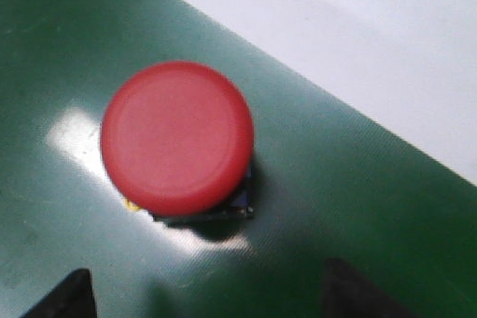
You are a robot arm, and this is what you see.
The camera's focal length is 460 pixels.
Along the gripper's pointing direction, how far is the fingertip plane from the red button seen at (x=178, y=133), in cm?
0.8
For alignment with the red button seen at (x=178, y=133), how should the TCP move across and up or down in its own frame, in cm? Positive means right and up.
(-0.9, 4.2)
